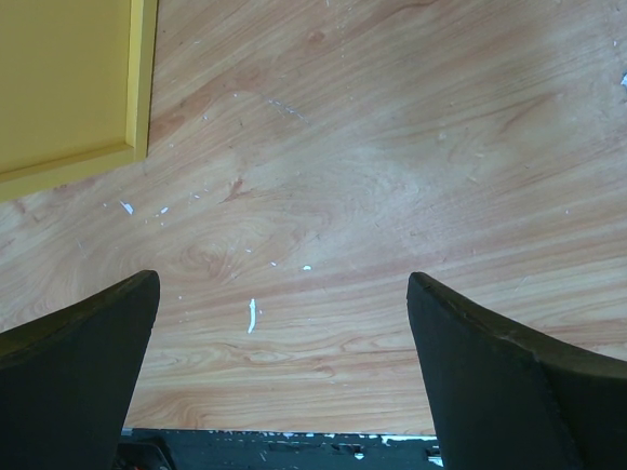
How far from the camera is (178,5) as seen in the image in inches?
9.90

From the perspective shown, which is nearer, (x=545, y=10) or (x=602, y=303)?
(x=545, y=10)

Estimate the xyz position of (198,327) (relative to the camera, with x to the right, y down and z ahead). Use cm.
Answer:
(-9.9, 8.0, 35.8)

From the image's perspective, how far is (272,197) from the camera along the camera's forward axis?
27.4 cm

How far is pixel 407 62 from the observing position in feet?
0.684

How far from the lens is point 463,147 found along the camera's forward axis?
0.212 meters

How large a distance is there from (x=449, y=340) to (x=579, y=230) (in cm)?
13.4

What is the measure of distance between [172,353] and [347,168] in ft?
0.849

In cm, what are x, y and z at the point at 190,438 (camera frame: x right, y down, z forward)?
(-12.7, 21.0, 43.0)

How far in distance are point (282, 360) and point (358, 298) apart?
3.66 inches

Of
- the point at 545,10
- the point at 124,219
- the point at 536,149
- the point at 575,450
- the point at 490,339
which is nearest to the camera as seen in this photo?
the point at 575,450

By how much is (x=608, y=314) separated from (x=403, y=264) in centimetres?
10.3

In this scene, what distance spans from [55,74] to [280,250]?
0.552ft

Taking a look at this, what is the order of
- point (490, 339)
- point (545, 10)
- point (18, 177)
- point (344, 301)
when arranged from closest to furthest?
1. point (490, 339)
2. point (545, 10)
3. point (18, 177)
4. point (344, 301)

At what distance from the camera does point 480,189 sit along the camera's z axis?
8.49 inches

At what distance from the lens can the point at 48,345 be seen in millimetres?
85

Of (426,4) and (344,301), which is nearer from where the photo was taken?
(426,4)

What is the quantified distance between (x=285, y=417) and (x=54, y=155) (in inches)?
10.30

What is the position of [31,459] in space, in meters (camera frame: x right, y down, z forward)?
(-0.055, 0.044, 0.080)

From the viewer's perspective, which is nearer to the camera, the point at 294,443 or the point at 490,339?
the point at 490,339

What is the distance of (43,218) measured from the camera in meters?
0.404

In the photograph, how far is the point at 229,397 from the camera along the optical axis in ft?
1.228

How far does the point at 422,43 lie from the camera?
0.202 m
